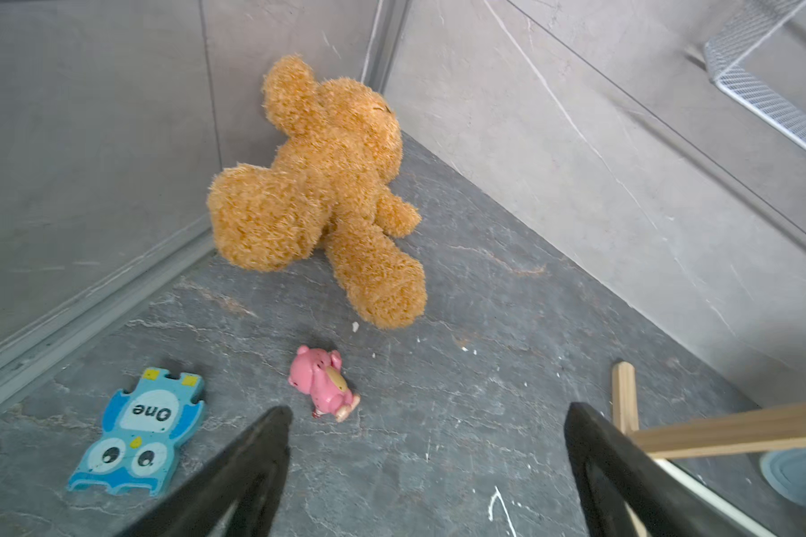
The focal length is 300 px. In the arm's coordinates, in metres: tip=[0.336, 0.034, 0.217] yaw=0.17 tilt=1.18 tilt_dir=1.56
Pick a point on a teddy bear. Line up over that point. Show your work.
Teddy bear: at (320, 200)
Where the gripper would land: (326, 479)
Offset right in the image ~ -0.057 m
Offset up in the image ~ 0.167 m
Image right, in the arm's axes = (cos(yaw), sin(yaw)) = (cos(0.17), sin(0.17)) = (0.986, 0.169)
Image up, in the arm's axes = (-sin(yaw), cos(yaw)) = (-0.169, 0.986)
Move = offset right * image right + offset up * image up = -0.057 * (0.986, 0.169) + 0.167 * (-0.169, 0.986) = (-0.084, 0.155) m
Goal = tip + move = (0.336, 0.034) + (-0.084, 0.155) = (0.252, 0.189) m
Length of the move = sqrt((-0.084)**2 + 0.155**2) = 0.176 m
Lined up to begin with (within 0.02 m)? 0.176 >= 0.02, so no
